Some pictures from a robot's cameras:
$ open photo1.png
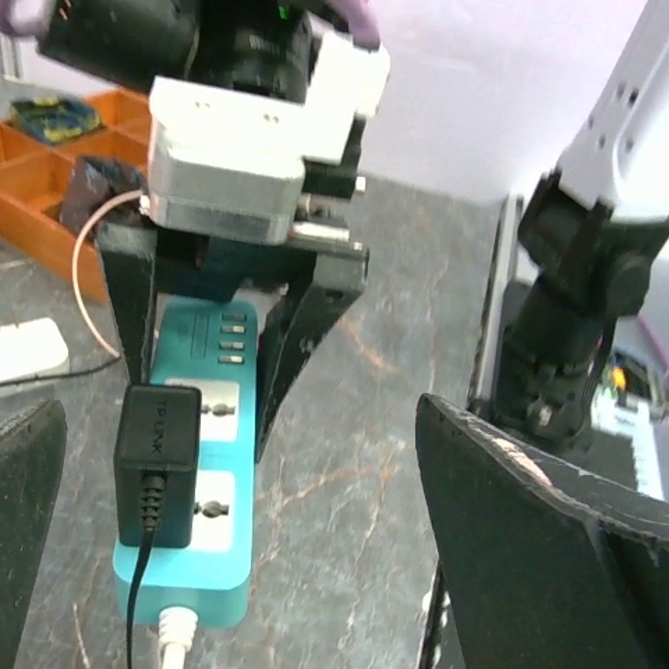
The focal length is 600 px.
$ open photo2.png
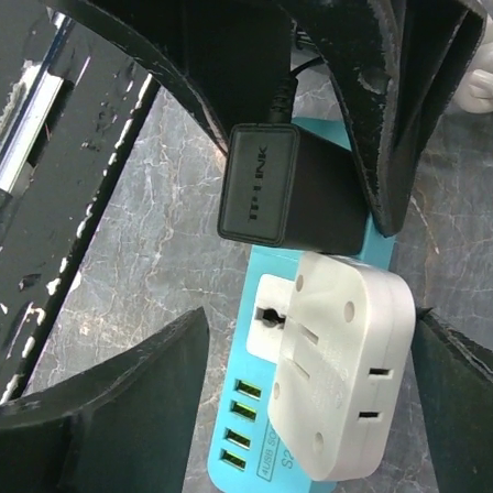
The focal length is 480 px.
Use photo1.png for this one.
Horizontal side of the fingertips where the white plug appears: left
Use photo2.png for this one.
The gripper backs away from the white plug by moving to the left.
